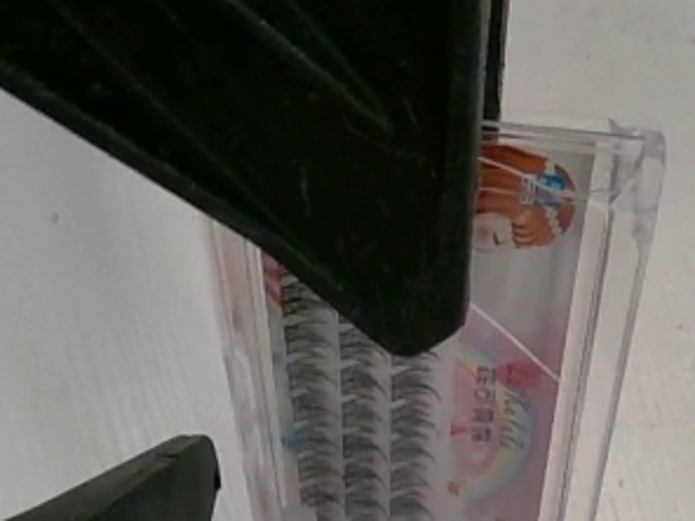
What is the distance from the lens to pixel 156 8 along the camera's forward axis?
105mm

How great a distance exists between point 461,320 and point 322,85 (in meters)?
0.039

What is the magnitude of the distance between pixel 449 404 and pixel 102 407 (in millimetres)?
176

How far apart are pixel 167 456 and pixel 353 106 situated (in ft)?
0.194

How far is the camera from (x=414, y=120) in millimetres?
110

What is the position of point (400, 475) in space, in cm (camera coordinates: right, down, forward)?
(1.0, 3.9, 16.6)

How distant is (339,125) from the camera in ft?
0.364

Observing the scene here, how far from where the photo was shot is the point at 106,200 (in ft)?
1.030

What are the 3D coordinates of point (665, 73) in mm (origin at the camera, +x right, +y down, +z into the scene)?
(110, -65, 314)

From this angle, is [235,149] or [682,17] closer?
[235,149]

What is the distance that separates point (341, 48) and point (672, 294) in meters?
0.224

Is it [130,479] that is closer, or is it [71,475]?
[130,479]

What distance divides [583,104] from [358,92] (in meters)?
0.222

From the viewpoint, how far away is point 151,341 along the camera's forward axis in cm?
30.4

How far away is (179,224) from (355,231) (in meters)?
0.199

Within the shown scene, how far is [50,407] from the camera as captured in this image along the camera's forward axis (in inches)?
11.88

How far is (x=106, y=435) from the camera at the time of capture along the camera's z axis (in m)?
0.299

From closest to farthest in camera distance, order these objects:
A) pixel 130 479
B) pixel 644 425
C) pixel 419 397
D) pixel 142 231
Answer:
pixel 130 479 < pixel 419 397 < pixel 644 425 < pixel 142 231

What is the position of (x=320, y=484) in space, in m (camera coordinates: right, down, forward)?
(-0.005, 0.042, 0.172)

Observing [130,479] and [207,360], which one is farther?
[207,360]

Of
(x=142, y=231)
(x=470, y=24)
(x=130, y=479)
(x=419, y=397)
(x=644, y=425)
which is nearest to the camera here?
(x=470, y=24)

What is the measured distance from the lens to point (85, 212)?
1.029 ft

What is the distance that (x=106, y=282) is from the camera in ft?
1.013
